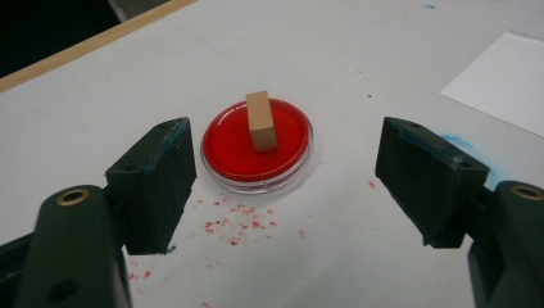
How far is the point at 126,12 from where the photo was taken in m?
1.496

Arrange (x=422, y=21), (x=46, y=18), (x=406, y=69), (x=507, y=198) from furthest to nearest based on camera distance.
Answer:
(x=46, y=18)
(x=422, y=21)
(x=406, y=69)
(x=507, y=198)

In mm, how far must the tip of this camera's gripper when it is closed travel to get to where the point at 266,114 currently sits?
73

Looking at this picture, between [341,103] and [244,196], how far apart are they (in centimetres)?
11.1

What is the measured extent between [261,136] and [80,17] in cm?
177.5

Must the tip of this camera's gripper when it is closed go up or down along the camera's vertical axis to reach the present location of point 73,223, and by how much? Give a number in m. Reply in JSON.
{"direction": "down", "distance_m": 0.020}

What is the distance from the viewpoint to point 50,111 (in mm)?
286

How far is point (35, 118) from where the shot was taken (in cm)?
28.1

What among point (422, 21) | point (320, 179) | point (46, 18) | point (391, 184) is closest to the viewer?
point (391, 184)

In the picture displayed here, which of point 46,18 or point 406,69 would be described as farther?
point 46,18

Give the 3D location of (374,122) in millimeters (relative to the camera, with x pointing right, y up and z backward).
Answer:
(76, 24, -208)

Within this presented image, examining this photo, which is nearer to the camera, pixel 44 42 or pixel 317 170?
pixel 317 170

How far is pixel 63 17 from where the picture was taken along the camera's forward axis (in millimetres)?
1426

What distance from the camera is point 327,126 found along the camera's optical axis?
213 millimetres

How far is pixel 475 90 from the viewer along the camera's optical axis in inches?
8.32

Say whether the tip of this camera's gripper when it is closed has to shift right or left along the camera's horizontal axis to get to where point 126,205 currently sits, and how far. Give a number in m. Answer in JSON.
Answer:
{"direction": "left", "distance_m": 0.044}

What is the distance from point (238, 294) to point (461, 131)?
17.9 cm

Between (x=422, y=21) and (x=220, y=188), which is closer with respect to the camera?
(x=220, y=188)

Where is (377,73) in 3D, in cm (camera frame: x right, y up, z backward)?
(9.2, 7.0, -24.2)

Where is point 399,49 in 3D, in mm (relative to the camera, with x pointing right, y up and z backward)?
(119, 98, -258)

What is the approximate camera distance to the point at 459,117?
199 mm

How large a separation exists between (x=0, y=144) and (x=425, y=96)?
0.383 meters

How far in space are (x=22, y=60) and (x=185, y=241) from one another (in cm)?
187.8

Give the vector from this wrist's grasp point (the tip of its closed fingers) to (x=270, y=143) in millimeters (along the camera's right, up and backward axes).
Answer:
(-6, 3, -73)

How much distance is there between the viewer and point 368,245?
15.3cm

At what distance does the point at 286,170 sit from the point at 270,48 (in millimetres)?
169

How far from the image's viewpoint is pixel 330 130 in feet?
0.690
